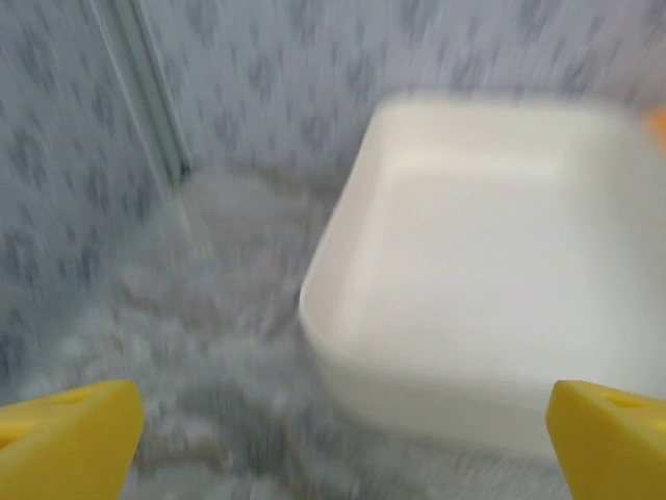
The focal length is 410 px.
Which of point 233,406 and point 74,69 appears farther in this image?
point 74,69

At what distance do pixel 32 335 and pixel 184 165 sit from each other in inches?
11.00

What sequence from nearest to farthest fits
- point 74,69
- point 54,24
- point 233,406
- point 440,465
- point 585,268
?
point 440,465 → point 233,406 → point 585,268 → point 54,24 → point 74,69

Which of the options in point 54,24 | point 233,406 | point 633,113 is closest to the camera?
point 233,406

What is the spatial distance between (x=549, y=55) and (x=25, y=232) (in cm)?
53.0

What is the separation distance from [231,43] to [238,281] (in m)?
0.281

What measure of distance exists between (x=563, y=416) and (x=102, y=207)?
18.79 inches

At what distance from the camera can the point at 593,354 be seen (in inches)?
10.93

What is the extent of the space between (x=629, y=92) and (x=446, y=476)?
0.437m

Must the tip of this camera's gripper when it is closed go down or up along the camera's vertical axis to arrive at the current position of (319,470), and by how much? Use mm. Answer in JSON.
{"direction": "down", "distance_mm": 90}

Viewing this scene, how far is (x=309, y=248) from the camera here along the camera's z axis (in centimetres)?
38.4

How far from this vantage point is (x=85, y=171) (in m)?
0.417

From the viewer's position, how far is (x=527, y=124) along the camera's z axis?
44.3cm

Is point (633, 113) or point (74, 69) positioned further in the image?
point (633, 113)

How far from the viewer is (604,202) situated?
402 mm

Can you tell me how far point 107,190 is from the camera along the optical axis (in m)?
0.450

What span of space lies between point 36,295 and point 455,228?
0.391m

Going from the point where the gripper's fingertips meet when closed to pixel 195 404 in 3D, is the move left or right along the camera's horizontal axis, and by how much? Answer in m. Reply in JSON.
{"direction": "left", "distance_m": 0.095}

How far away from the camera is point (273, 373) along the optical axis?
0.282 m

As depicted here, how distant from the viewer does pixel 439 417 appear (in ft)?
0.685

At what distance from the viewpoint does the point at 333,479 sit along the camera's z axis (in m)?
0.227

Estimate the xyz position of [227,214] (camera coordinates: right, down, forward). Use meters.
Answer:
(-0.118, -0.039, 0.435)

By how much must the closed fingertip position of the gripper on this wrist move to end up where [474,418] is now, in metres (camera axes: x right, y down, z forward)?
(0.066, 0.048, 0.108)

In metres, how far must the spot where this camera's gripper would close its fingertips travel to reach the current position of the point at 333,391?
0.153

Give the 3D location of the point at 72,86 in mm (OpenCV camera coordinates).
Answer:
(-258, -159, 392)

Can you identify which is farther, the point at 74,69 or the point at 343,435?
the point at 74,69

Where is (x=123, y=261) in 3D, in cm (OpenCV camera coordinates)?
(-20.3, 1.1, 38.3)
